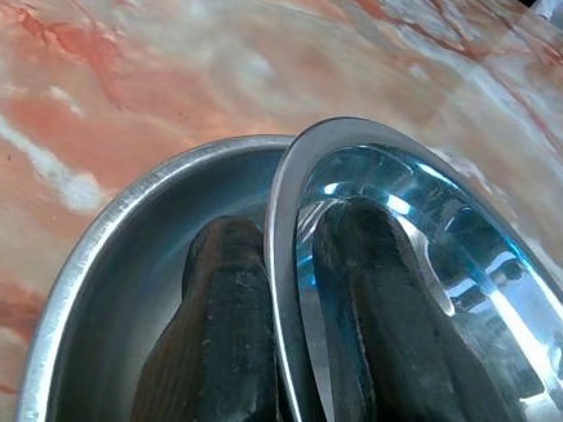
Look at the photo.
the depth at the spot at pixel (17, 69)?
0.190 metres from the camera.
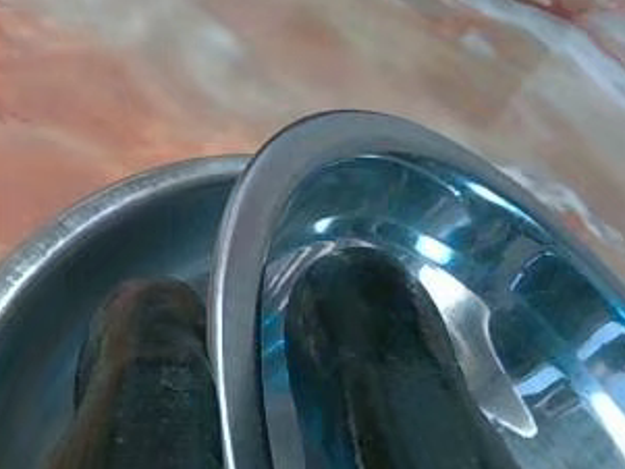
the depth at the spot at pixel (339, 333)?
0.084 metres from the camera.
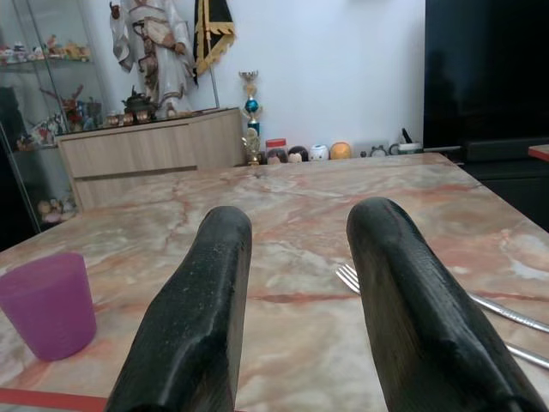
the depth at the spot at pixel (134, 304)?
0.400 metres from the camera.
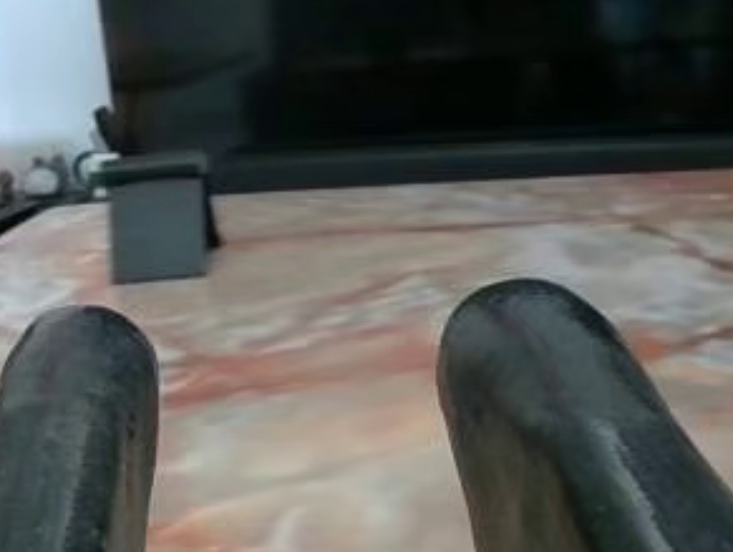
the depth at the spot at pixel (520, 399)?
0.086 metres from the camera.
